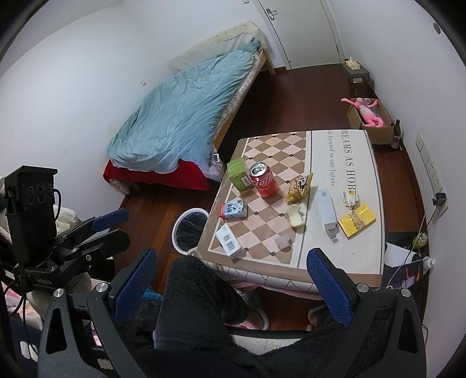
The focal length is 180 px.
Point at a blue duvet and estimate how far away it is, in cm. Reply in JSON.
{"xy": [174, 125], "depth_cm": 102.7}
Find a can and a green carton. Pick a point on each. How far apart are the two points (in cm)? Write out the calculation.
Can: pixel (261, 175), depth ≈ 49.3 cm
Green carton: pixel (238, 176), depth ≈ 58.3 cm
Difference across the image ≈ 6.0 cm
Depth difference = 58.3 − 49.3 = 9.0 cm
Total distance = √(difference across the image² + depth difference²) = √(6.0² + 9.0²) = 10.8 cm
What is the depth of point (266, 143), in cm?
72.3
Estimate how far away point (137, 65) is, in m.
1.85
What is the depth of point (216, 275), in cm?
54.2
